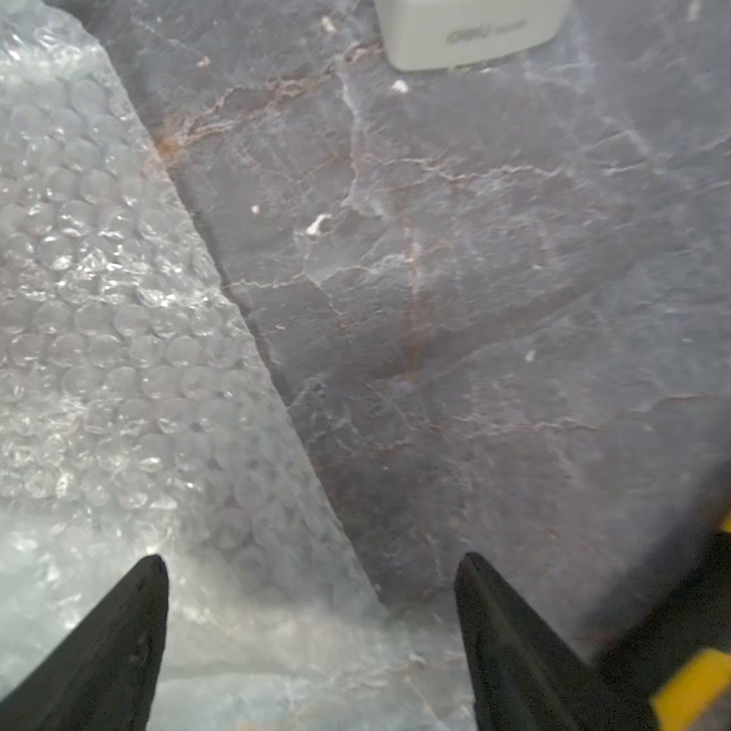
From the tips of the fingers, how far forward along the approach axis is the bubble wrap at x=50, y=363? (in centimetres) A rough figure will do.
It's 6 cm.

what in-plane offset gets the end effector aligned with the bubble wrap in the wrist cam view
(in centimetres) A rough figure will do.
The move is 9 cm to the left and 3 cm up.

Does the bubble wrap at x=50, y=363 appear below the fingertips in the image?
No.

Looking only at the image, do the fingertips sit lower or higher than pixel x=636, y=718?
In the image, the fingertips appear higher than pixel x=636, y=718.

